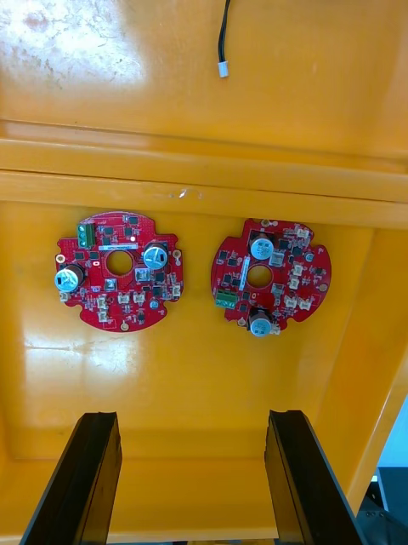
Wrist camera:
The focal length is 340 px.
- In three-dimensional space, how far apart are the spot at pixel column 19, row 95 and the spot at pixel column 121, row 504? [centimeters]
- 34.0 centimeters
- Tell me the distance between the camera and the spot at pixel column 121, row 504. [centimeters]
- 30.1 centimeters
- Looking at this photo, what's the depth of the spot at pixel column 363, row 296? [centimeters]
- 27.1 centimeters
